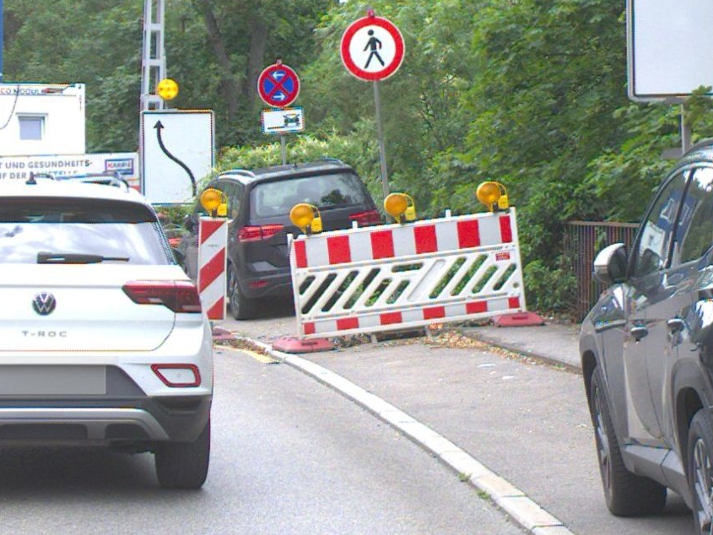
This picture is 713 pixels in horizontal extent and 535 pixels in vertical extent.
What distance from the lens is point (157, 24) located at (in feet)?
185

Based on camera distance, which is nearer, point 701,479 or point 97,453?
point 701,479

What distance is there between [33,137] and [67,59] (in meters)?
7.37

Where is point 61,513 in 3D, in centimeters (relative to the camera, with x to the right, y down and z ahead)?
(-140, 116, 1370)

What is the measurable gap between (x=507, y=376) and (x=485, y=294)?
28.6 feet

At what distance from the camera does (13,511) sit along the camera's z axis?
1370 centimetres

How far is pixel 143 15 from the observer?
56.5 meters

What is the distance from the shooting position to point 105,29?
59.4 meters

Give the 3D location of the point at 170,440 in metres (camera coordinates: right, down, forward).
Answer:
(-0.87, 0.81, 13.49)

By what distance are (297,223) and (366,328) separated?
544 cm

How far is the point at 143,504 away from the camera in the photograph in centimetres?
1427

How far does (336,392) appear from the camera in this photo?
22217 mm

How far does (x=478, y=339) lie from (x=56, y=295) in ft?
41.1

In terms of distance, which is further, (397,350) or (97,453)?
(397,350)

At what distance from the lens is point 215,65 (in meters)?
56.5

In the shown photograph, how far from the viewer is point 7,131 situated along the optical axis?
169 feet

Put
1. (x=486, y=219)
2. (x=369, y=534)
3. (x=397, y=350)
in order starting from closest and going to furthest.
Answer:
(x=369, y=534) < (x=397, y=350) < (x=486, y=219)

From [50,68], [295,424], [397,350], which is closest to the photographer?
[295,424]

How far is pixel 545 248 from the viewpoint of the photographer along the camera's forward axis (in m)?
27.3

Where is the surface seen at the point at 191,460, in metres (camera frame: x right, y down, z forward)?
(-0.79, 0.91, 13.76)

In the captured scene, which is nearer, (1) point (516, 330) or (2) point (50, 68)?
(1) point (516, 330)

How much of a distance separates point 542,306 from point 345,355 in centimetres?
360

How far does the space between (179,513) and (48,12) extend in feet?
183
